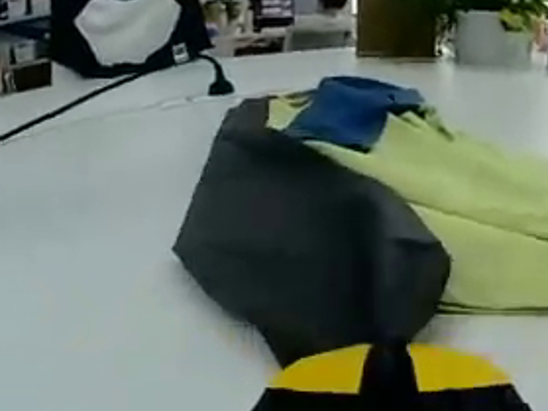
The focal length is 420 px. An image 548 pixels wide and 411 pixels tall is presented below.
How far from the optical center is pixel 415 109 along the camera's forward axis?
0.364 metres

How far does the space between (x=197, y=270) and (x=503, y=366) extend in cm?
12.1

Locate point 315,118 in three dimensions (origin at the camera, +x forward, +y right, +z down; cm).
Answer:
(36.9, 3.6, -7.8)

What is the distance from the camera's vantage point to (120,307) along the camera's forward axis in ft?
0.528

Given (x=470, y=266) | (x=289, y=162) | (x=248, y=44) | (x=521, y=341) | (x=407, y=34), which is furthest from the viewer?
(x=248, y=44)

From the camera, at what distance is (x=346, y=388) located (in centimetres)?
8.9

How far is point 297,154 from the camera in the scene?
24.4 centimetres

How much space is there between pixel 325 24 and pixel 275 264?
99.59 inches

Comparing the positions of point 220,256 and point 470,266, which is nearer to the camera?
point 470,266

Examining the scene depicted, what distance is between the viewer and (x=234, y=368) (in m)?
0.129

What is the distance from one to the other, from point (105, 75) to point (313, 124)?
0.837m

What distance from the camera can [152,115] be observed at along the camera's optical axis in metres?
0.488

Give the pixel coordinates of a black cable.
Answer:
(46, 118)

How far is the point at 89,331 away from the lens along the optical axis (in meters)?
0.148

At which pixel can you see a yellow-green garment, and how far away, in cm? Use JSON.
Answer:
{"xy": [527, 227], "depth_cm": 16.8}

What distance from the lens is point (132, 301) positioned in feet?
0.541

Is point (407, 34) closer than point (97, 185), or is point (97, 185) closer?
point (97, 185)

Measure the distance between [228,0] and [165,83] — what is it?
2.657 metres

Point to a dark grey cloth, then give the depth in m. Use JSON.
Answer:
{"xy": [311, 250], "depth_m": 0.165}

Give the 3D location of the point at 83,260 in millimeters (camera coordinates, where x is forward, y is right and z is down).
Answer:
(196, -100, 29)
